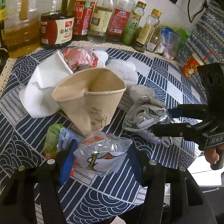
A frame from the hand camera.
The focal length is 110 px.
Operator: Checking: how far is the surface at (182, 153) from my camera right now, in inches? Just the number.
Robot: 8.0
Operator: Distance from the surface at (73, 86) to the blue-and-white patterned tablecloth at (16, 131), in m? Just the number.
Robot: 0.124
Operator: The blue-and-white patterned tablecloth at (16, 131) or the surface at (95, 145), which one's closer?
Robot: surface at (95, 145)
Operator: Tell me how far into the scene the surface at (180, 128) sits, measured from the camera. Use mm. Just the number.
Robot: 116
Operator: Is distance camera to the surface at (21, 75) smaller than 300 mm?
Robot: Yes
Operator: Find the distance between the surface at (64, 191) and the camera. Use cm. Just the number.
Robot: 10.7
